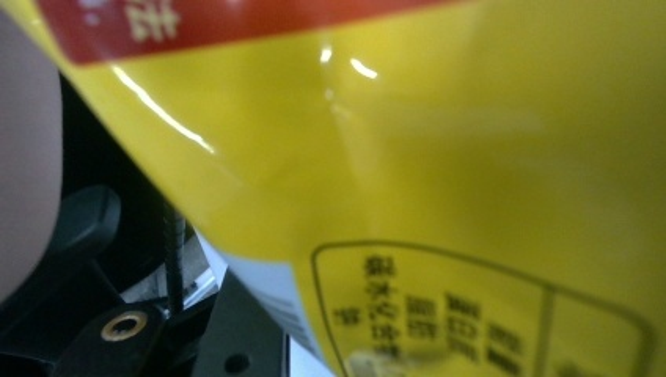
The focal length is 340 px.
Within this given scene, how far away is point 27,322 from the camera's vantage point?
24.8cm

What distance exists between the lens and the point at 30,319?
24.9 cm

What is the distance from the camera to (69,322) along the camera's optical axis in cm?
27.3

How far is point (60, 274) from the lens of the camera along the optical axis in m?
0.245

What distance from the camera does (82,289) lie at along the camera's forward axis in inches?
10.66

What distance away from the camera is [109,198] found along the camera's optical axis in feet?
0.900

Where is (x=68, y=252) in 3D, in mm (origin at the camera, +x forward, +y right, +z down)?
(241, -188, 45)

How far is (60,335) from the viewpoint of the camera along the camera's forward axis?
0.271 m

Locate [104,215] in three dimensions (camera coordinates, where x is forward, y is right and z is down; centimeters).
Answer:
(25.8, -17.3, 2.0)

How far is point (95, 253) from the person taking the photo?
0.254 meters

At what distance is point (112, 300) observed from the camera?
295mm
